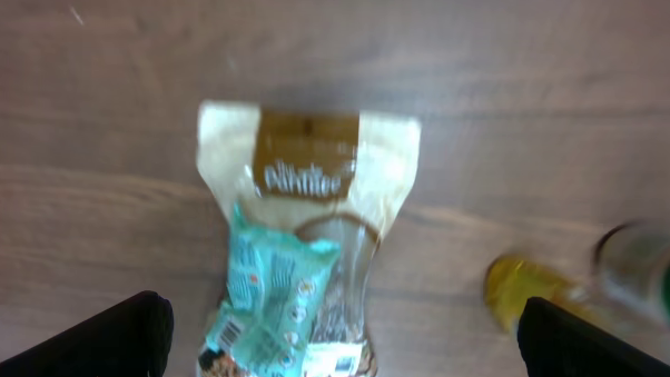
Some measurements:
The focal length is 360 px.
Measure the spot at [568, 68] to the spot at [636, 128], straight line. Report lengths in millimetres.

About 76 millimetres.

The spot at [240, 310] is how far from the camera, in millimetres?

About 266 millimetres.

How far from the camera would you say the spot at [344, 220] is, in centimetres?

About 25.1 centimetres.

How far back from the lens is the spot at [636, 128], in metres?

About 0.287 metres.

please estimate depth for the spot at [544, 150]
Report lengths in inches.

About 11.3 inches.

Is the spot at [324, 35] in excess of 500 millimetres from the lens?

No.

